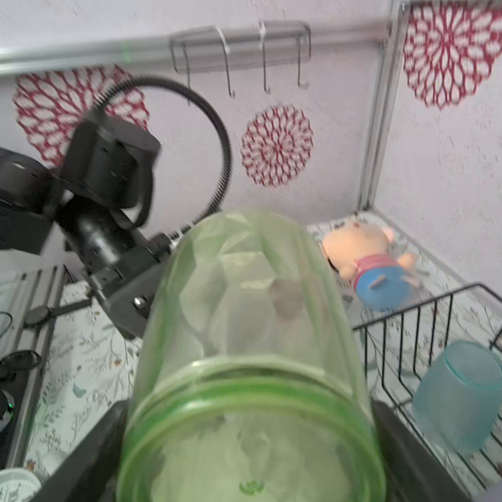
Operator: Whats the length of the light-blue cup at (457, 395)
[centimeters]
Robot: 11.3 cm
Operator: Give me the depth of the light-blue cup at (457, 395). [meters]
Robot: 0.313 m
